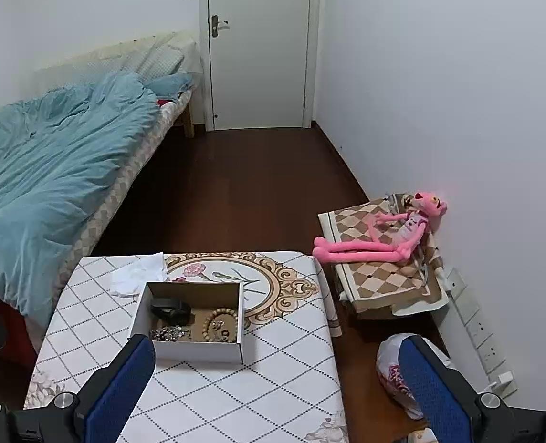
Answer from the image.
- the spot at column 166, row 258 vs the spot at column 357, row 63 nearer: the spot at column 166, row 258
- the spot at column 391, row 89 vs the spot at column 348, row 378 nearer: the spot at column 348, row 378
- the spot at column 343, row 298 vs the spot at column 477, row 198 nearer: the spot at column 477, row 198
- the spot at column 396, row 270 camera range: 0.92 m
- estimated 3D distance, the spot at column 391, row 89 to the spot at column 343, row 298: 0.93 m
